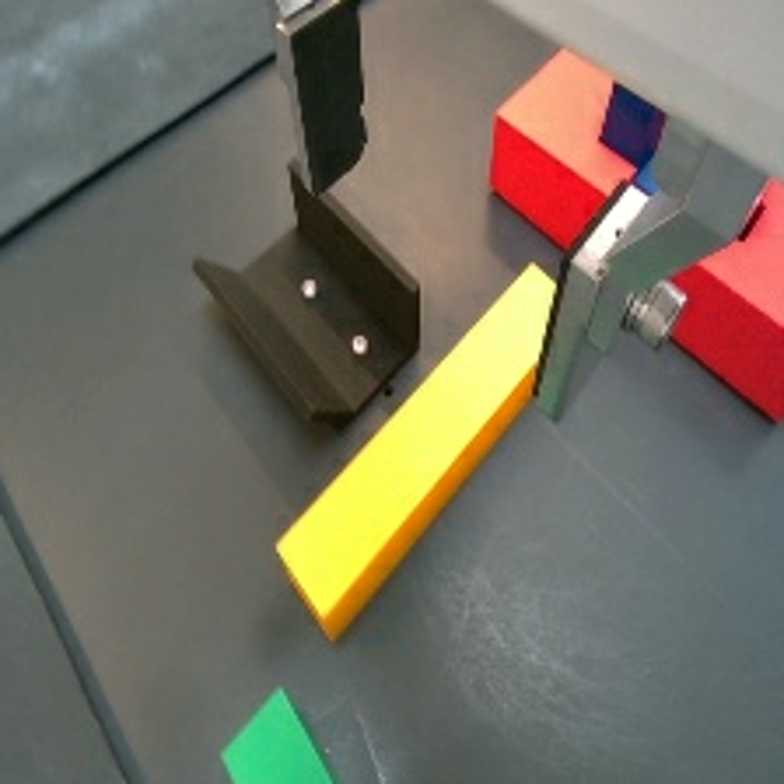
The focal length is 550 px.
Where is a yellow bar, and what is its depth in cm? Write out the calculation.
Pixel: (372, 516)
Edge pixels: (394, 421), (465, 478)
Size in pixels = sqrt((465 - 394)**2 + (478 - 421)**2) = 91 px
Real size ~ 4.8 cm
Distance = focal length * real size / size in pixels = 550 * 4.8 / 91 = 29.0 cm
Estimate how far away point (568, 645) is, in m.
0.282
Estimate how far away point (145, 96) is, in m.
0.445
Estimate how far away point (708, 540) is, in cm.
30.5
